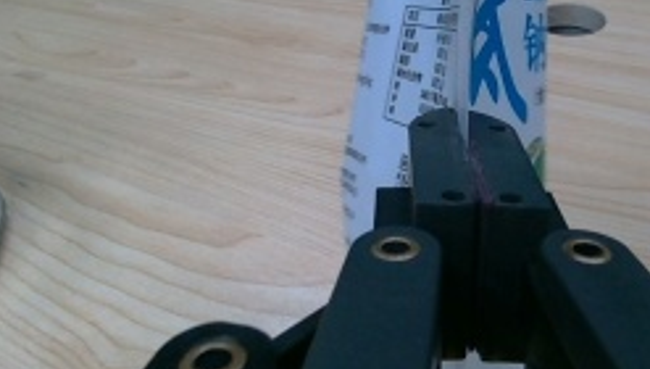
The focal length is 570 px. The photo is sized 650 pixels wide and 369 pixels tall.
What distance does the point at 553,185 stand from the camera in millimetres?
249

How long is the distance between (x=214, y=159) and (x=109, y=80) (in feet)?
0.430

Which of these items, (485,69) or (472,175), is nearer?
(472,175)

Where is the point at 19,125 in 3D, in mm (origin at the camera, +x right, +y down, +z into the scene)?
(-179, -36, 367)

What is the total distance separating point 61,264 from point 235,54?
7.20 inches

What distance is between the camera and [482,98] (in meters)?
0.114

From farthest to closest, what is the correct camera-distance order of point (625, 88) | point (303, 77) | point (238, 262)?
1. point (303, 77)
2. point (625, 88)
3. point (238, 262)

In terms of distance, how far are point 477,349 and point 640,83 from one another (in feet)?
0.901

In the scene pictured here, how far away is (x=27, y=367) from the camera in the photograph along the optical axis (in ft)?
0.755

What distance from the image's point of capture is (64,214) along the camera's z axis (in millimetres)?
294

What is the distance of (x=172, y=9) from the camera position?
470mm

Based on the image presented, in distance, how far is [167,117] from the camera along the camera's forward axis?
0.347m

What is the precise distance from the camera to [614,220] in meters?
0.228

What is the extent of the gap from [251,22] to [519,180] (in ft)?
1.235

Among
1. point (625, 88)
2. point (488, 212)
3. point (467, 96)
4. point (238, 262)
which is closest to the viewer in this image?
point (488, 212)

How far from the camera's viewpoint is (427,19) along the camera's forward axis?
0.121 metres

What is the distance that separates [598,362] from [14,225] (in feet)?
0.963

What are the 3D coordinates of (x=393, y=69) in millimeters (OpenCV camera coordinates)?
(16, -27, 132)

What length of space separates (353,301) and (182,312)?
0.185 meters

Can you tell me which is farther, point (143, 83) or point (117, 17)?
point (117, 17)

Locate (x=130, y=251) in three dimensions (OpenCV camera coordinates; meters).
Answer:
(-0.083, 0.028, 0.266)

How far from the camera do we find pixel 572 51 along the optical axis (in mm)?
330

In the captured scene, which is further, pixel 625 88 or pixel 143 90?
pixel 143 90
